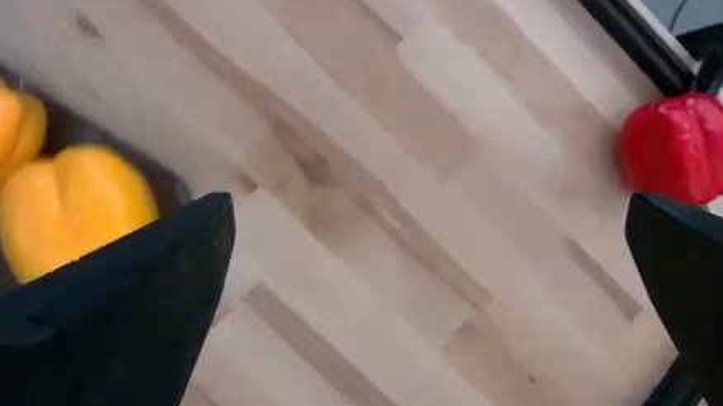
What direction, left or right, puts the gripper in line with the red pepper @ (x=684, y=164)? -> Right.
How far should the end effector advance along its axis to be level with the red pepper @ (x=684, y=164)? Report lengths in centimetres. -> 23.8 centimetres.
